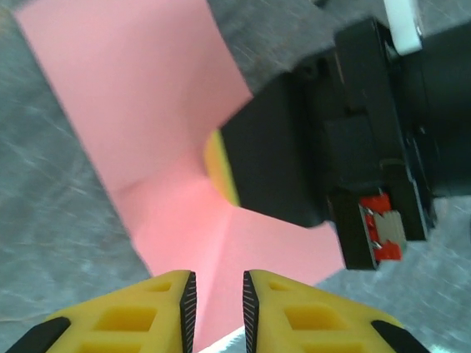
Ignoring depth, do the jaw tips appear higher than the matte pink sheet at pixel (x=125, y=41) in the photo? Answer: No.
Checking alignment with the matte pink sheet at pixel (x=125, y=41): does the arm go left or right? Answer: Left.
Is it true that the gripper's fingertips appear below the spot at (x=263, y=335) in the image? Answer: No.
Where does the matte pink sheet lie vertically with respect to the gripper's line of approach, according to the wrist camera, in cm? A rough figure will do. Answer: Up: 5 centimetres.
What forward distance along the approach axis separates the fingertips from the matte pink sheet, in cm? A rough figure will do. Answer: 12 centimetres.
